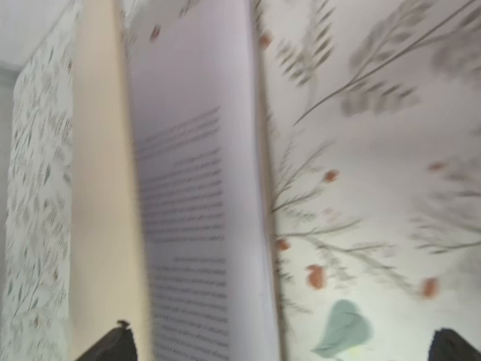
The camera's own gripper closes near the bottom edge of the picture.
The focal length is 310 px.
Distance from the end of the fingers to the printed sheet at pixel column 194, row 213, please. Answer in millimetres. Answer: 139
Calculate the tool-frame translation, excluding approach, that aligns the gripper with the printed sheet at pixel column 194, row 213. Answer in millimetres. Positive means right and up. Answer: [-61, -35]
